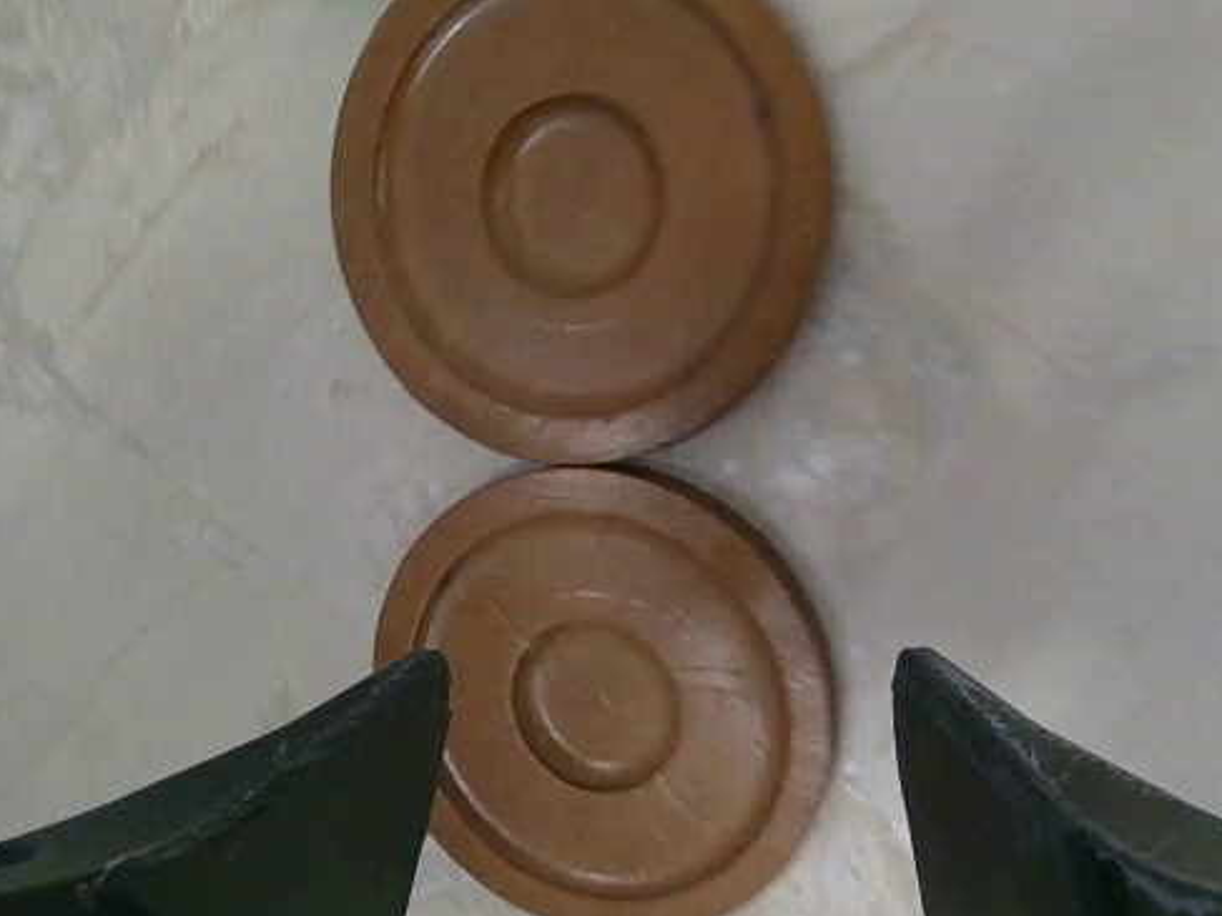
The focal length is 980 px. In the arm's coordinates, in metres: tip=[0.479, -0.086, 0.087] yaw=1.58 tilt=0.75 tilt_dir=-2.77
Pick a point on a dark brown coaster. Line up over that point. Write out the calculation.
Dark brown coaster: at (585, 166)
Where the gripper would land: (765, 592)
Error right in the image ≈ -0.039 m
Error up in the image ≈ 0.086 m
Image right, in the arm's axes = (cos(yaw), sin(yaw)) = (cos(1.58), sin(1.58)) = (-0.009, 1.000)
Image up, in the arm's axes = (-sin(yaw), cos(yaw)) = (-1.000, -0.009)
Move = error right × image right + error up × image up = -0.039 × (-0.009, 1.000) + 0.086 × (-1.000, -0.009) = (-0.086, -0.040) m
Target = tip + move = (0.479, -0.086) + (-0.086, -0.040) = (0.393, -0.126) m
Length of the move = √((-0.086)² + (-0.040)²) = 0.095 m
Lined up to begin with (within 0.02 m)? 0.095 ≥ 0.02, so no
